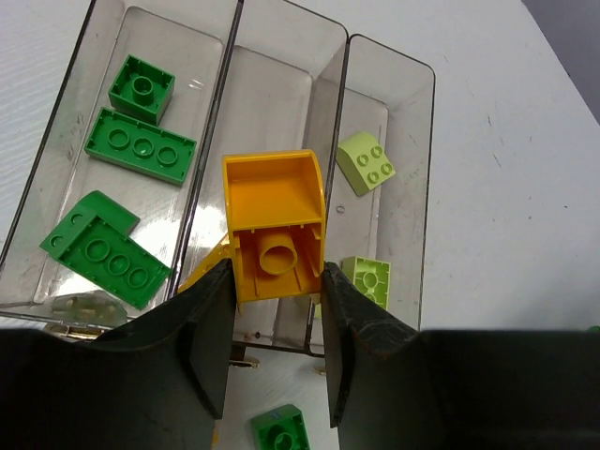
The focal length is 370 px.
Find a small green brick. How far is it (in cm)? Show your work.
Position in the image: (366, 166)
Edges: (349, 138), (377, 185)
Size in pixels = sqrt((377 - 349)**2 + (185 - 138)**2) = 55 px
Actual size ~ 4.5 cm
Depth = focal length * actual size / size in pixels = 370 * 4.5 / 55 = 30.3 cm
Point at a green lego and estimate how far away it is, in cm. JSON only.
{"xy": [124, 141], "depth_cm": 24.3}
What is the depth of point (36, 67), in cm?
24.2
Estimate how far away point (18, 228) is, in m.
0.174
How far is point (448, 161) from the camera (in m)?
0.356
